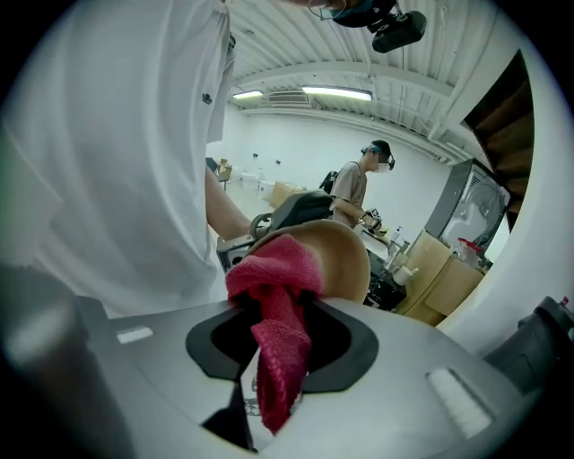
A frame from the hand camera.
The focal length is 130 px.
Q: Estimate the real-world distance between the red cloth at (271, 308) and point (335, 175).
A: 116.0 cm
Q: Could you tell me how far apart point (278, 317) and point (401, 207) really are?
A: 342.4 cm
